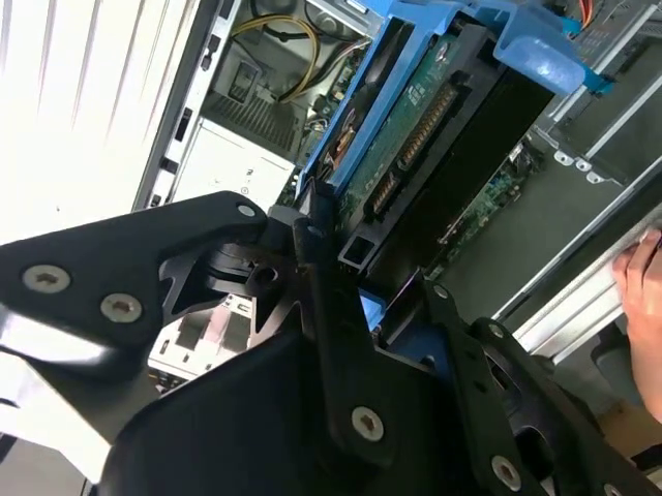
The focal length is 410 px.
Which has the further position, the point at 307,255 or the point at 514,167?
the point at 514,167

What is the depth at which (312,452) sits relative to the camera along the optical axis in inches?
2.51

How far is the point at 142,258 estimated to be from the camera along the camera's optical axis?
0.078 m

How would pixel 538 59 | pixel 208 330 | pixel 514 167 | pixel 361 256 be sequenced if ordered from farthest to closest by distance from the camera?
pixel 208 330
pixel 514 167
pixel 361 256
pixel 538 59

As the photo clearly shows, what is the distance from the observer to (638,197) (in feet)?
1.030

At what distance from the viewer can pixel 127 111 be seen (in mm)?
461

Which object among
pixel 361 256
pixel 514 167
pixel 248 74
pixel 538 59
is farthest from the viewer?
pixel 514 167

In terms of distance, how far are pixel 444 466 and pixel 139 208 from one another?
320 mm

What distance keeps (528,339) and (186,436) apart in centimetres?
68.1

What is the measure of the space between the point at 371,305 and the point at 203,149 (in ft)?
0.776

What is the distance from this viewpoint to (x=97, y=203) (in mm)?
527

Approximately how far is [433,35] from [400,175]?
0.045 metres

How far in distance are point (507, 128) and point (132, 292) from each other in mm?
91

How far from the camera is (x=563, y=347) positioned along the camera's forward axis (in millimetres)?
648

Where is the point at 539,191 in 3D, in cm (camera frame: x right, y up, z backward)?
(22.2, 5.8, -43.1)

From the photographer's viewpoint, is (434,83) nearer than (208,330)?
Yes

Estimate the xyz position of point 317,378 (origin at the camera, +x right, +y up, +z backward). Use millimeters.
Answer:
(-2, -23, -70)

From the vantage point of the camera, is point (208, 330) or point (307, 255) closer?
point (307, 255)

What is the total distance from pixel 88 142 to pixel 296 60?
269mm

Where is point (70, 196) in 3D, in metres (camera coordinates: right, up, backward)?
(-0.332, 0.063, -0.523)

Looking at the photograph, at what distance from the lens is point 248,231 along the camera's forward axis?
0.105 metres

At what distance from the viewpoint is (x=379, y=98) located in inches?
5.55

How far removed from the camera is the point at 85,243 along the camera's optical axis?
7.5 cm
